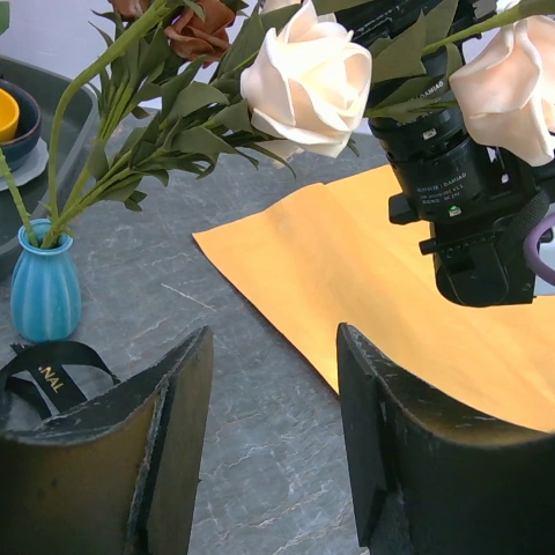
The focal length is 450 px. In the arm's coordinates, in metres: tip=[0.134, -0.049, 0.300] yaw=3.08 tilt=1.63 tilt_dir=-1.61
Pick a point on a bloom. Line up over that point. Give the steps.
Bloom: at (304, 87)
Where the gripper would land: (154, 545)
Gap right in the image ~ -0.012 m, ignoring height (the point only appears right of the landing spot because of the viewpoint)
Gap up in the image ~ 0.043 m
Image right, in the arm's axes = (cos(yaw), sin(yaw)) = (cos(3.08), sin(3.08)) = (-0.998, 0.062)
Image up, in the arm's axes = (-sin(yaw), cos(yaw)) = (-0.062, -0.998)
Move = gap right * image right + gap up * image up = -0.012 * (-0.998, 0.062) + 0.043 * (-0.062, -0.998) = (0.009, -0.044) m
Goal = tip + move = (0.134, -0.049) + (0.009, -0.044) = (0.143, -0.093) m
Length of the move = sqrt(0.009**2 + (-0.044)**2) = 0.045 m
Lined up already (within 0.02 m)? 0.045 >= 0.02, so no
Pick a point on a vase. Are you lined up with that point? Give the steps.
Vase: at (45, 286)
Where the gripper would land: (154, 545)
Gap right in the image ~ -0.129 m
Gap up in the image ~ 0.158 m
Image right, in the arm's axes = (cos(yaw), sin(yaw)) = (cos(3.08), sin(3.08)) = (-0.998, 0.062)
Image up, in the arm's axes = (-sin(yaw), cos(yaw)) = (-0.062, -0.998)
Move = gap right * image right + gap up * image up = -0.129 * (-0.998, 0.062) + 0.158 * (-0.062, -0.998) = (0.119, -0.166) m
Goal = tip + move = (0.134, -0.049) + (0.119, -0.166) = (0.253, -0.215) m
Length of the move = sqrt(0.119**2 + (-0.166)**2) = 0.204 m
Lined up (within 0.02 m)? 0.204 >= 0.02, so no
